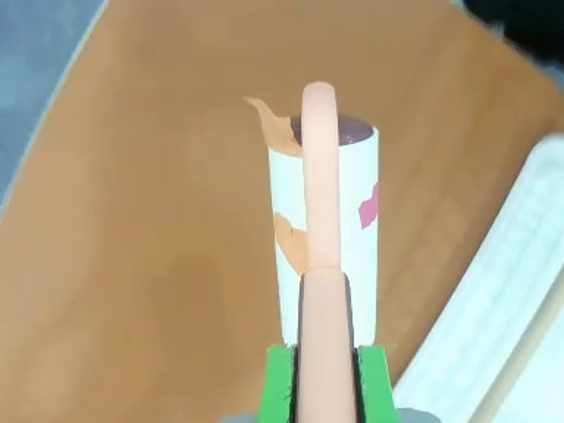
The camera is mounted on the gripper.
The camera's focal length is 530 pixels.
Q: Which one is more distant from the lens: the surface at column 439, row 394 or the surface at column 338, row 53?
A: the surface at column 439, row 394
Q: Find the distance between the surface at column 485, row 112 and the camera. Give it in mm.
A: 422 mm
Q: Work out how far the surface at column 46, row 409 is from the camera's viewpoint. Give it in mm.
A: 427 mm
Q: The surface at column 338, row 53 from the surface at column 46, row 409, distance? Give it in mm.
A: 396 mm
